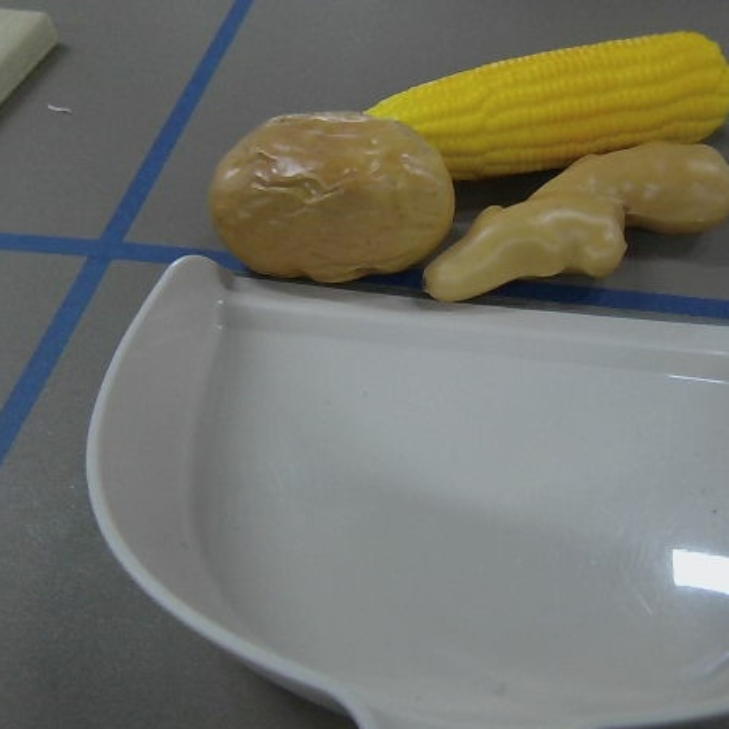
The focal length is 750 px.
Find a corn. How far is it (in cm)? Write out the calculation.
Location: (538, 111)
Edges: (565, 49), (585, 155)
Size in the image = sqrt((585 - 565)^2 + (155 - 49)^2) = 108 px
Actual size: about 4.4 cm
Distance = focal length * actual size / size in the image = 750 * 4.4 / 108 = 30.6 cm
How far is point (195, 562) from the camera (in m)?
0.224
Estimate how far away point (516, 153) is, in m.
0.307
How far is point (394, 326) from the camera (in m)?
0.276
